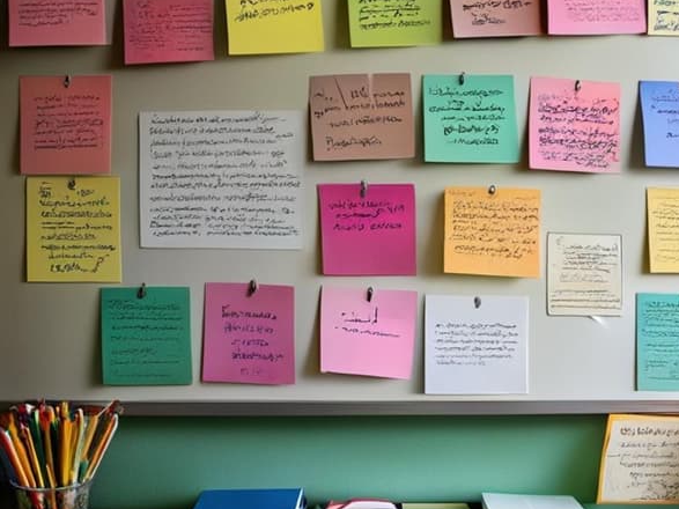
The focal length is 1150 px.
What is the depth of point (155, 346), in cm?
90.6
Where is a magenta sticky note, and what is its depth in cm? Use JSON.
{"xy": [249, 333], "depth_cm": 90.6}
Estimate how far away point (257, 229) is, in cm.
90.9
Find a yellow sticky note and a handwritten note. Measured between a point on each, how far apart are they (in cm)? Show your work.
Yellow sticky note: at (73, 229), depth ≈ 90.7 cm
Handwritten note: at (221, 179), depth ≈ 91.0 cm
Difference across the image ≈ 12.3 cm
Depth difference = 91.0 − 90.7 = 0.3 cm
Total distance = √(difference across the image² + depth difference²) = √(12.3² + 0.3²) = 12.3 cm
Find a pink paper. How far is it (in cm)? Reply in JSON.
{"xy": [168, 10], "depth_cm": 90.6}
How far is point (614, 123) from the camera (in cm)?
91.6
